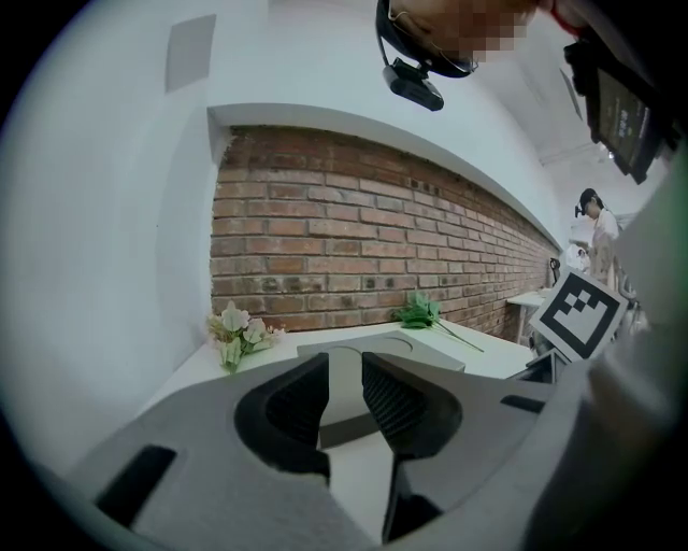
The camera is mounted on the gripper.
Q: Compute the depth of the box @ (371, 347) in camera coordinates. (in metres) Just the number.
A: 0.29
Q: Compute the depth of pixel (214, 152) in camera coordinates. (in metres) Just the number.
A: 0.35
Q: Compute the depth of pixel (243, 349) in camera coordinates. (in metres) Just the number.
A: 0.30
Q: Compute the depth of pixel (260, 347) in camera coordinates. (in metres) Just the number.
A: 0.33
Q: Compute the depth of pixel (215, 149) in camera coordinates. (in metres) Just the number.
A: 0.35
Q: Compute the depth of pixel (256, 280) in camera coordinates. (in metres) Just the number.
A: 0.44
